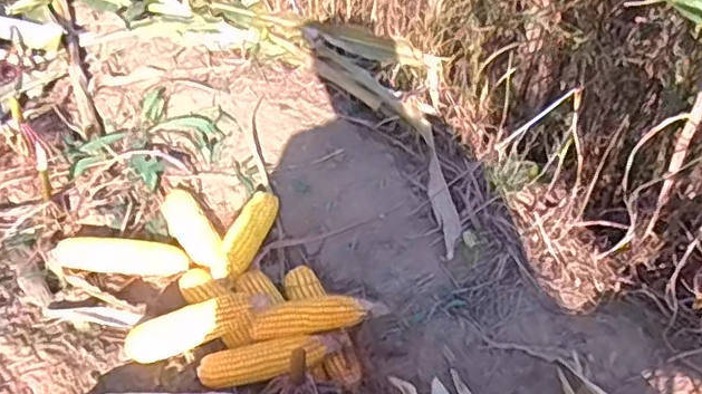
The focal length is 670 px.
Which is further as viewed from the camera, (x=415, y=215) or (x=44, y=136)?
(x=44, y=136)

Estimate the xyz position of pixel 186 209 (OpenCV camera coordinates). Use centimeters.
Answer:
(-27.8, 2.1, 114.5)

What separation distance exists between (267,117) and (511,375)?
67.7 cm

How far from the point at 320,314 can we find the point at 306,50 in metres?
0.75

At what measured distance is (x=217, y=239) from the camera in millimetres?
1083

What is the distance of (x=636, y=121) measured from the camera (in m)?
1.45

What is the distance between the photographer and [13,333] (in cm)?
95.7

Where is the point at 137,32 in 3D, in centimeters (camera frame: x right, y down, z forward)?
(-49.4, -38.0, 156.5)

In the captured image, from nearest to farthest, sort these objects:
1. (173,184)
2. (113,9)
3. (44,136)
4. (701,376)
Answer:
(701,376), (173,184), (44,136), (113,9)

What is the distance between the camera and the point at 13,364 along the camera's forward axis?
0.91 metres

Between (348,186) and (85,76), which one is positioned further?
(85,76)

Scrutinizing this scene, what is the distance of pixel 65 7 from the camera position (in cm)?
156.1

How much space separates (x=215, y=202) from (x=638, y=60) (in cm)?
88.1

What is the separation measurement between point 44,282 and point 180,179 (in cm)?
28.1

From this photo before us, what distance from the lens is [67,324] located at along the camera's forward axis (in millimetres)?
976

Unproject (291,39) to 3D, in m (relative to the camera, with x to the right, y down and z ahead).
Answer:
(-0.131, -0.349, 1.495)

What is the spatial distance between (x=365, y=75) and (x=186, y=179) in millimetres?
410

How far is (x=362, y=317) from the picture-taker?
0.93 meters

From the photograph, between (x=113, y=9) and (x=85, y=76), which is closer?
(x=85, y=76)

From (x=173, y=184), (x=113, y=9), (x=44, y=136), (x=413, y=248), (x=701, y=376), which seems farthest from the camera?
(x=113, y=9)

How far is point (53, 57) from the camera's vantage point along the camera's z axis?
144.6 centimetres

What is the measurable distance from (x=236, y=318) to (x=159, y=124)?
55.1cm

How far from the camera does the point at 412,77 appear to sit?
1424 millimetres
